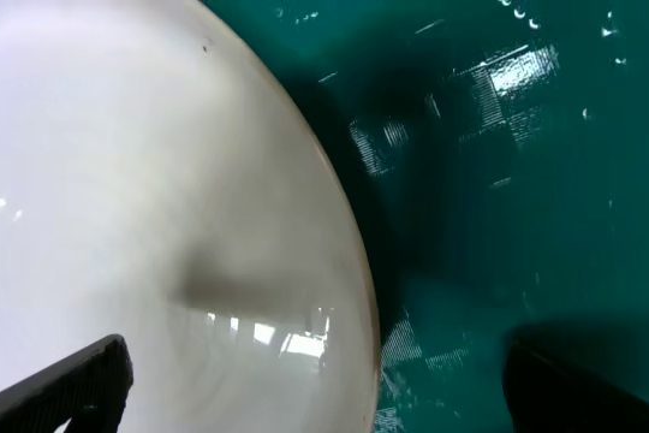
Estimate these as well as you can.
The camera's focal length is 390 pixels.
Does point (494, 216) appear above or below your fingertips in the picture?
Above.
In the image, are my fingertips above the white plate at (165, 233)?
No.
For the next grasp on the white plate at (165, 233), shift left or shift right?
Left.
